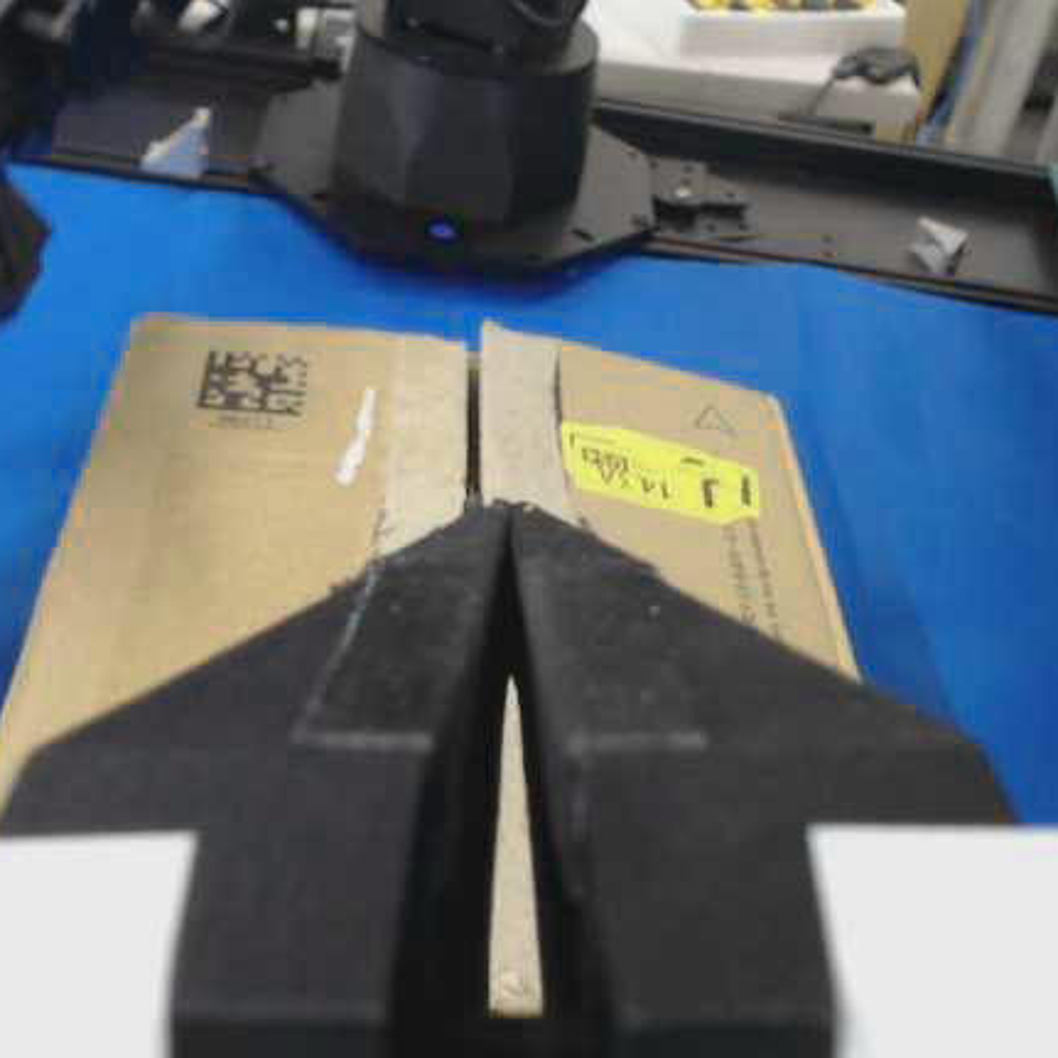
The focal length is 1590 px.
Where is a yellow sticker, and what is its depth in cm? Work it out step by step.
Location: (629, 467)
Edges: (564, 449), (758, 500)
Apparent span = √((758 - 564)² + (500 - 449)²) = 201 px
True span ≈ 5.9 cm
Distance from the camera = focal length · true span / apparent span = 1590 · 5.9 / 201 = 46.7 cm
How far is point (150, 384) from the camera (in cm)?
46.2
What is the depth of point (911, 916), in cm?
8.0
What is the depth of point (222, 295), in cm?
70.9
